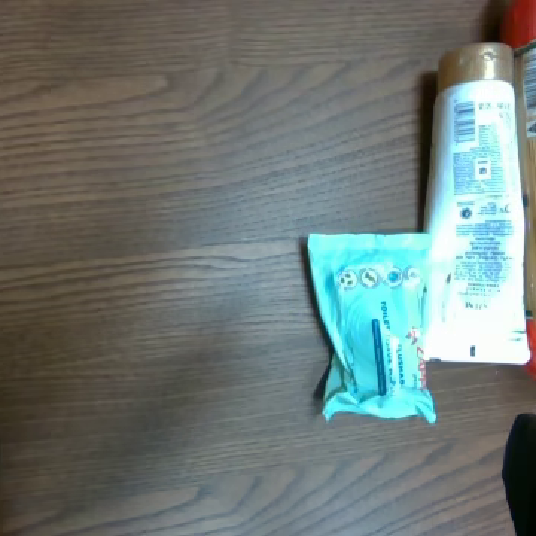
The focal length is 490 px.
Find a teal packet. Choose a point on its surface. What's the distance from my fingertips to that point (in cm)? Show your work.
Where the fingertips would meet: pixel (239, 440), depth ≈ 9.5 cm
Teal packet: pixel (368, 267), depth ≈ 32.4 cm
Ahead = object depth − fingertip depth = 32.4 − 9.5 = 22.9 cm
Right of the fingertips ≈ 8.4 cm
Down from the fingertips ≈ -3.5 cm
Straight-line distance = √(ahead² + right² + down²) = √(22.9² + 8.4² + (-3.5)²) = 24.6 cm
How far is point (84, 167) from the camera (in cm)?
32.6
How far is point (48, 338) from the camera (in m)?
0.32
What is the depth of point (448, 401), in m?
0.35
